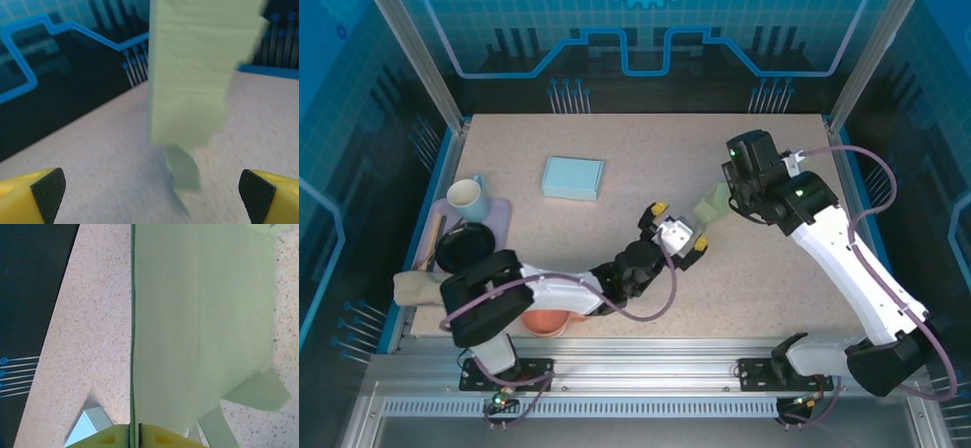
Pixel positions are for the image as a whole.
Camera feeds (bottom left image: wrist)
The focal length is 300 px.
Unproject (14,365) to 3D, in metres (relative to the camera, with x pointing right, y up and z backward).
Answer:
(-0.306, -0.066, -0.651)

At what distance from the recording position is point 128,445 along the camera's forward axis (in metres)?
0.077

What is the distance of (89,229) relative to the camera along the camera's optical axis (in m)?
0.542

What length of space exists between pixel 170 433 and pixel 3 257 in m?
0.515

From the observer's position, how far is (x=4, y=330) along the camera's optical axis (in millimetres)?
582

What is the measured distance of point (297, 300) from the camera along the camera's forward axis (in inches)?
12.82

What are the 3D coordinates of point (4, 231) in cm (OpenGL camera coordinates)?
(-24.1, 17.4, -47.4)

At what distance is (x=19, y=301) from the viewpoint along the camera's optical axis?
56.8 centimetres

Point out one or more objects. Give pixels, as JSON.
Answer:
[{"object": "sheet", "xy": [200, 299]}]

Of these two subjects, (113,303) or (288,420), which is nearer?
(288,420)

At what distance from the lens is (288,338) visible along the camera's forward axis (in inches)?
13.17

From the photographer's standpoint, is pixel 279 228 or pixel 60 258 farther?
pixel 60 258

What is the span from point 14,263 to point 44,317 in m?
0.146

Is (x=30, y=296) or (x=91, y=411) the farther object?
(x=30, y=296)

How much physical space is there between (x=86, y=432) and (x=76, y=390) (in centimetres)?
10.8

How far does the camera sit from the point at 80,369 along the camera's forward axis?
1.925 ft

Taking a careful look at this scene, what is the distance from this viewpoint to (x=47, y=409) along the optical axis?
0.682 meters

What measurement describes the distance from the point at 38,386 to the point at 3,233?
1.221 feet
